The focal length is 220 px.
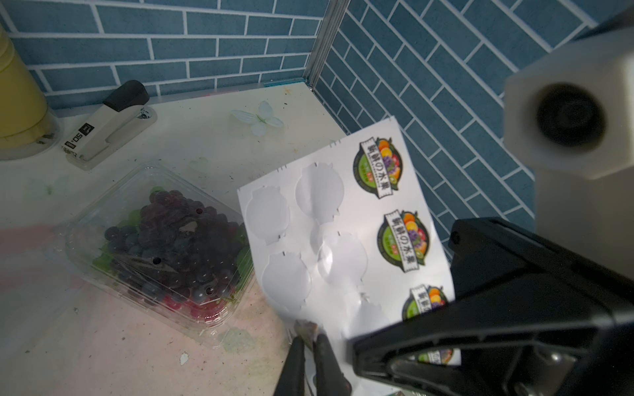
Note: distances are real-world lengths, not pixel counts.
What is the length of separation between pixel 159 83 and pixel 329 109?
44.7cm

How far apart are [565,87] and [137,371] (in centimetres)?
39.4

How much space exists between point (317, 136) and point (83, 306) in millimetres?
511

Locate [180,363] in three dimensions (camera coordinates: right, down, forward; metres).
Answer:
(-0.161, 0.176, 0.277)

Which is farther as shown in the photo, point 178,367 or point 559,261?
point 178,367

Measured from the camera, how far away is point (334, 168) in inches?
3.60

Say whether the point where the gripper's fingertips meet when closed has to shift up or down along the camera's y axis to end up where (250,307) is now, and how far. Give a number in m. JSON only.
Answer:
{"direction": "down", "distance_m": 0.082}

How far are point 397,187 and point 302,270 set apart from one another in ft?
0.165

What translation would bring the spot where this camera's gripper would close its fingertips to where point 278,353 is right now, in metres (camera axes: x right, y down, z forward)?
(-0.045, 0.141, 0.227)

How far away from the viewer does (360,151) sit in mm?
89

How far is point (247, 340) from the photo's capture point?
0.314 metres

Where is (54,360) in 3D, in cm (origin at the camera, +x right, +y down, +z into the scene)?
(-27.5, 14.9, 23.7)

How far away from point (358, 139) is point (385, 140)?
0.010m

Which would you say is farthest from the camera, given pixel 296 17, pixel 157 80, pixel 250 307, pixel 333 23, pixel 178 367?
pixel 333 23

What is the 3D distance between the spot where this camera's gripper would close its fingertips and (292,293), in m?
0.019

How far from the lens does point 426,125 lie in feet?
1.705

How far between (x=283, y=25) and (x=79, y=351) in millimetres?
631

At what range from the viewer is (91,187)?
0.323m

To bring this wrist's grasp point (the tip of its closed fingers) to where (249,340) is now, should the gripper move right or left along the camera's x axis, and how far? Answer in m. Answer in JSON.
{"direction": "left", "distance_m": 0.086}

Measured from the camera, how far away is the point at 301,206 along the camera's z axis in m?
0.095

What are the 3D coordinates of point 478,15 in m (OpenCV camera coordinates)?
(0.296, -0.323, 0.390)

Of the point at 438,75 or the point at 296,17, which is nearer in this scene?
the point at 438,75

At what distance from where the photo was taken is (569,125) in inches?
2.49

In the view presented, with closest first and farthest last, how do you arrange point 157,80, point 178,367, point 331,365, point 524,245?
point 331,365
point 524,245
point 178,367
point 157,80

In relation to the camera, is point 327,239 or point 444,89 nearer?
point 327,239

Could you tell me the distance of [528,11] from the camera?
0.350 m

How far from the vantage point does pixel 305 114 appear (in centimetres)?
59.0
